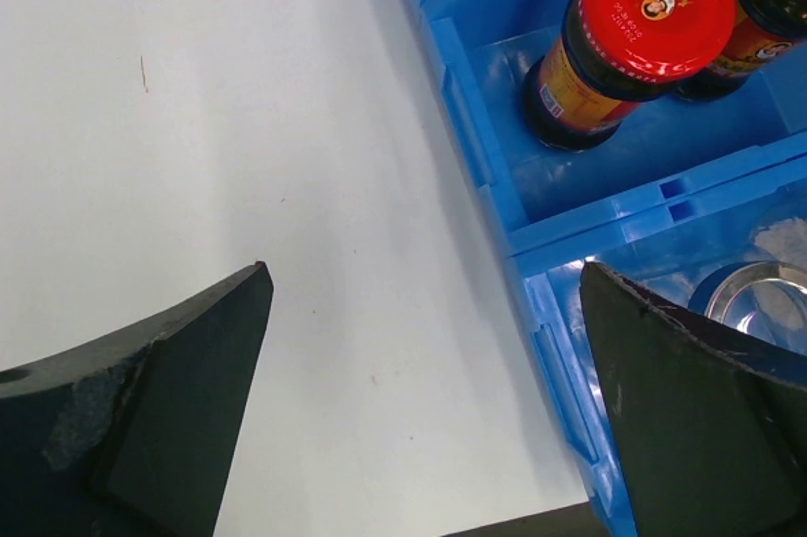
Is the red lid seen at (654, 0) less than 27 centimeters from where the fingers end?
yes
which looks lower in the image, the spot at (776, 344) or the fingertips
the spot at (776, 344)
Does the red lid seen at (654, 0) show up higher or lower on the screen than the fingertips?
higher
